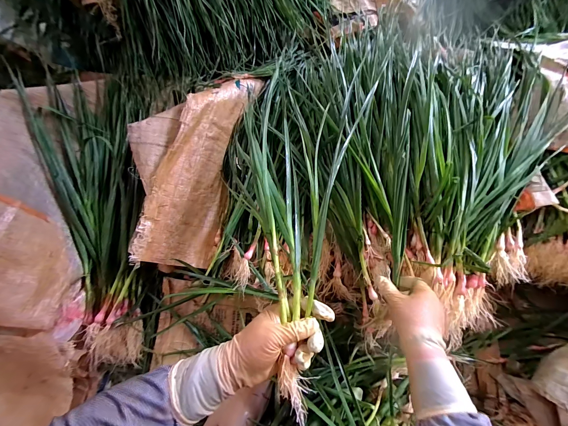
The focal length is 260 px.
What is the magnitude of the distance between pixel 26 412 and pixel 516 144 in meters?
1.077

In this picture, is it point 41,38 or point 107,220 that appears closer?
point 107,220

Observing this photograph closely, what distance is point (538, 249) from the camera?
496 mm

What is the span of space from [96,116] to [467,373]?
991mm

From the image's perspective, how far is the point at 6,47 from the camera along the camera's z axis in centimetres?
83.4

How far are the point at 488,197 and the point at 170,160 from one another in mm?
601

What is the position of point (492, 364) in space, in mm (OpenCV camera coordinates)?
(417, 302, 517)

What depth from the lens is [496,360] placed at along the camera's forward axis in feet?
1.704

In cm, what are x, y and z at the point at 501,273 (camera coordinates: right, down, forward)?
(40.3, 11.3, 48.0)

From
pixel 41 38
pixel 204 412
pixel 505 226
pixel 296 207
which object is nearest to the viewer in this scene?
pixel 204 412

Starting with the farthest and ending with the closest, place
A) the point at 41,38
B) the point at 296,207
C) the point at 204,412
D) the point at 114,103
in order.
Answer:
the point at 41,38 > the point at 114,103 > the point at 296,207 > the point at 204,412

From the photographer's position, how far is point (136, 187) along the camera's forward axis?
0.575 metres

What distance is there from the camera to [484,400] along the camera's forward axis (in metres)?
0.502

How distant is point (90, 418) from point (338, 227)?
40.7cm

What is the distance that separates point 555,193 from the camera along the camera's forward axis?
481 millimetres

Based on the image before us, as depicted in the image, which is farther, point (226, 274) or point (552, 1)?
point (552, 1)

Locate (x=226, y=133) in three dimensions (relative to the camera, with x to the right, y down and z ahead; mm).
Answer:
(-138, -190, 616)

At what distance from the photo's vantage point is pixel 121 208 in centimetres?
55.9

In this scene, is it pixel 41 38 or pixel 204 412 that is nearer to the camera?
pixel 204 412

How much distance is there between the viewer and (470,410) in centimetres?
27.3

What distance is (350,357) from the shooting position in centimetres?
50.6

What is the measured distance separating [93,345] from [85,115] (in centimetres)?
50.8

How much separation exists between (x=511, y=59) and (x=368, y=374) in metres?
0.703
